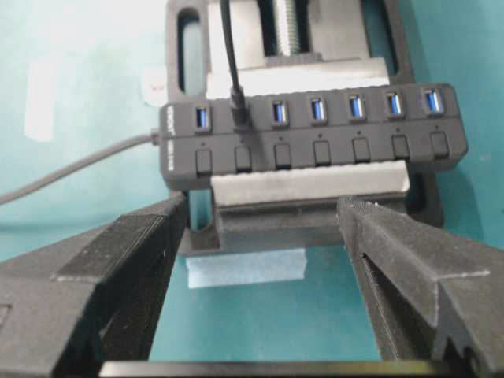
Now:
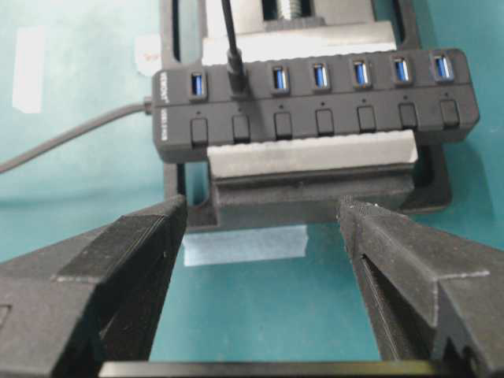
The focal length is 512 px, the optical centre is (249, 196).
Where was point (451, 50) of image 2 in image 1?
[441, 84]
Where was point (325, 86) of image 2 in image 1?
[322, 119]
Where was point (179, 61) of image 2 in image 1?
[184, 92]
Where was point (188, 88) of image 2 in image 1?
[193, 121]
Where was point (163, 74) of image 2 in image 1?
[169, 107]
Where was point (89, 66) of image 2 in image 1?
[98, 97]
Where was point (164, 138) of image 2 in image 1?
[170, 169]
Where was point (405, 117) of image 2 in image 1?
[397, 148]
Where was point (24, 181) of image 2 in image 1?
[36, 207]
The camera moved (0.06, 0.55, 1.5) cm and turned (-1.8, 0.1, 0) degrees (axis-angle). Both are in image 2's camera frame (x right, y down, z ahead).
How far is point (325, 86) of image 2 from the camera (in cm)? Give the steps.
Same point in image 1: (322, 119)
Lens distortion: small
With the camera's turn undone = (322, 119) rotated by (1.8, -0.1, 0) degrees = (321, 102)
Parallax in y = 102 - 86 = 16 px
Pixels from centre = 102 - 196 = -94 px
Depth = (focal length * move down - pixels from centre * move ahead) / parallax = (512 * 0.55 - (-94) * 1.5) / 16 = (281.6 - (-141)) / 16 = 422.6 / 16 = 26.4 cm
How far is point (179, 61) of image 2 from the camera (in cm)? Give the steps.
Same point in image 1: (184, 92)
Lens distortion: small
With the camera's turn undone = (184, 92) rotated by (1.8, -0.1, 0) degrees = (183, 75)
Parallax in y = 75 - 61 = 14 px
Pixels from centre = 75 - 196 = -121 px
Depth = (focal length * move down - pixels from centre * move ahead) / parallax = (512 * 0.55 - (-121) * 1.5) / 14 = (281.6 - (-181.5)) / 14 = 463.1 / 14 = 33.1 cm
